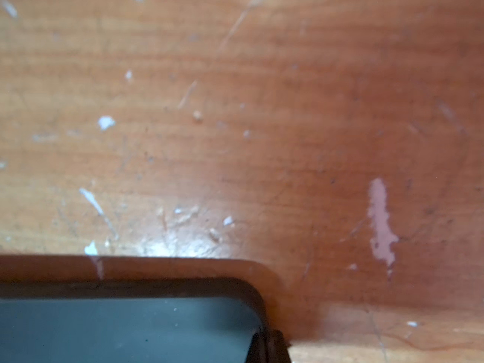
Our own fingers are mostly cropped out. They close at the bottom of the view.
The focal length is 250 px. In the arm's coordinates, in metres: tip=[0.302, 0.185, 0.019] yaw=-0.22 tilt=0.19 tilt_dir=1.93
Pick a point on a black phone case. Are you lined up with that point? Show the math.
Black phone case: pixel (89, 353)
Going straight down, the gripper lands at: (266, 334)
Offset right in the picture: about -0.071 m
Offset up in the picture: about -0.009 m
Picture right, in the arm's axes = (cos(yaw), sin(yaw)) = (cos(-0.22), sin(-0.22)) = (0.976, -0.218)
Picture up, in the arm's axes = (-sin(yaw), cos(yaw)) = (0.218, 0.976)
Move = offset right * picture right + offset up * picture up = -0.071 * (0.976, -0.218) + (-0.009) * (0.218, 0.976) = (-0.071, 0.007) m
New position = tip + move = (0.302, 0.185) + (-0.071, 0.007) = (0.231, 0.192) m
Length of the move = sqrt((-0.071)^2 + 0.007^2) = 0.071 m
Lined up (within 0.02 m)? 0.071 >= 0.02, so no
